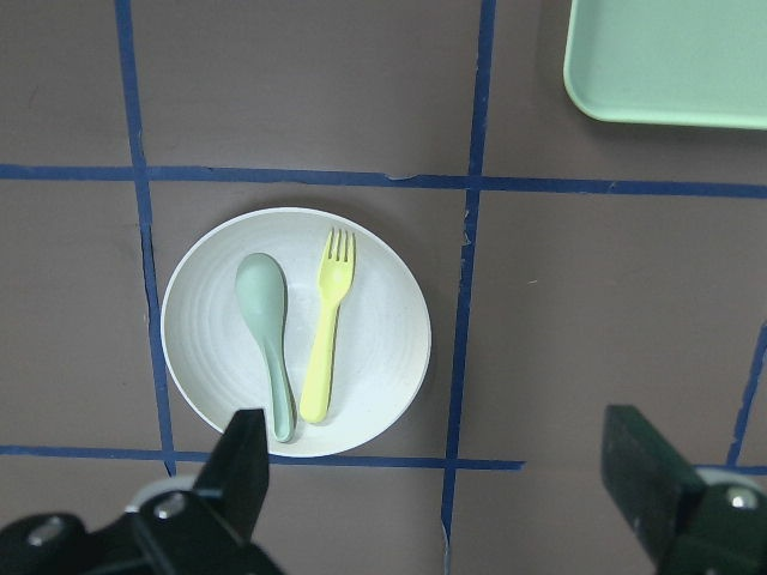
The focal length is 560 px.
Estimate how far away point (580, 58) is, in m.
0.375
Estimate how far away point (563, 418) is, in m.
0.461
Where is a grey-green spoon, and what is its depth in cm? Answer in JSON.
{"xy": [264, 301], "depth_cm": 41.2}
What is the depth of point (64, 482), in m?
0.479
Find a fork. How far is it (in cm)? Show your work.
Pixel: (320, 347)
Opposite edges: (314, 422), (342, 230)
Size in pixels = sqrt((342 - 314)**2 + (422 - 230)**2) = 194 px
Actual size ~ 15.5 cm
Distance = focal length * actual size / size in pixels = 560 * 15.5 / 194 = 44.7 cm
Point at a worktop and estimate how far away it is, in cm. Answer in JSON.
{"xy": [577, 359], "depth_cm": 44.5}
